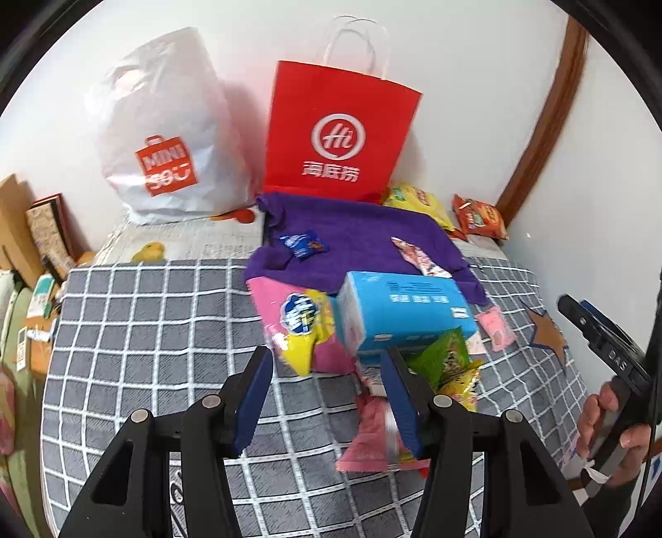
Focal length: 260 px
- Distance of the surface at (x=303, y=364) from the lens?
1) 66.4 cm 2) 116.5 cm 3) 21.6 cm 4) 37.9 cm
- 3)
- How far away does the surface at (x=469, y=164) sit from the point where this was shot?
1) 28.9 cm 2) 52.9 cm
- 2)
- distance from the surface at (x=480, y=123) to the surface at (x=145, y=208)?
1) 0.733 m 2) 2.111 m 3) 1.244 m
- 1)
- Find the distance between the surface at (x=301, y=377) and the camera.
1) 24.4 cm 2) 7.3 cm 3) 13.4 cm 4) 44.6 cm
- 1)
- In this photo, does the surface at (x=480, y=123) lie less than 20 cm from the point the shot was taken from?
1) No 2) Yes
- 1)
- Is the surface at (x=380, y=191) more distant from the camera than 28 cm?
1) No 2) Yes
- 2)
